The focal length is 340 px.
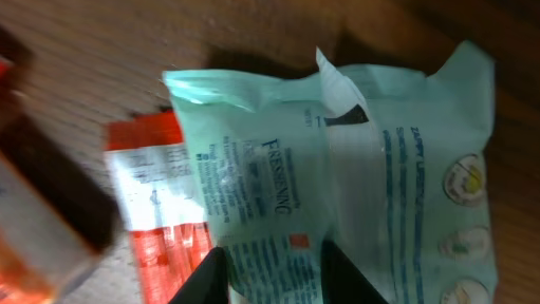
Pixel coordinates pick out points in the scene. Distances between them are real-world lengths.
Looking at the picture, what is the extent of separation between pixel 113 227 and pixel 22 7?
0.073 m

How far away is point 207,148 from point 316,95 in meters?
0.030

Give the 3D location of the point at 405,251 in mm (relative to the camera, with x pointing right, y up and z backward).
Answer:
(34, -25, -86)

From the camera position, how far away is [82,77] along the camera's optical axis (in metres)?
0.105

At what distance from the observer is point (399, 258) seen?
0.283ft

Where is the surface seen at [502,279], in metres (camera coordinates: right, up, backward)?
(0.078, -0.042, -0.115)

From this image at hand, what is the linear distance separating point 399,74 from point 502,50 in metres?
0.039

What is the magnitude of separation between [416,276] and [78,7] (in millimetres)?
122

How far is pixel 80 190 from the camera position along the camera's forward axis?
0.365ft

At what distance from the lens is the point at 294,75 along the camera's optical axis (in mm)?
104

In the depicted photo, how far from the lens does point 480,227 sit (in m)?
0.082

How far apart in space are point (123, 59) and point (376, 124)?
0.252 ft

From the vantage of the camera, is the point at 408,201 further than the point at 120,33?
No

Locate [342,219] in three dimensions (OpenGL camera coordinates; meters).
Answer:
(0.018, -0.016, -0.084)

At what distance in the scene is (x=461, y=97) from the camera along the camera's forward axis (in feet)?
0.277

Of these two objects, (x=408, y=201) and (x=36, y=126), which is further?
(x=36, y=126)

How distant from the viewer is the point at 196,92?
0.283ft

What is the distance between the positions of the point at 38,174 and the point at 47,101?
2.4cm

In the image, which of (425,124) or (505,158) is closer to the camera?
(425,124)

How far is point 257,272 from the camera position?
0.090m

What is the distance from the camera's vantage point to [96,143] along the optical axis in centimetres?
10.8
